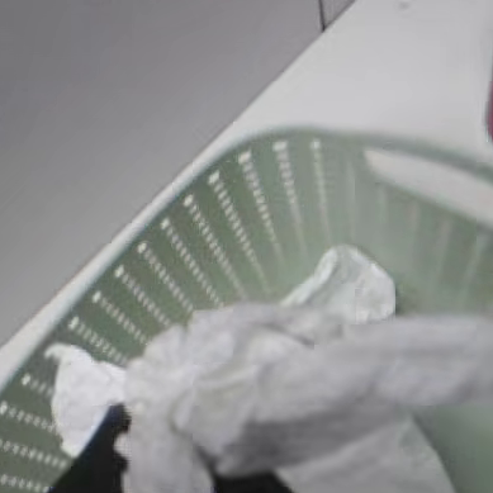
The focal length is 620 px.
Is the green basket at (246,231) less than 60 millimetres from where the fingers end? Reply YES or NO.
NO
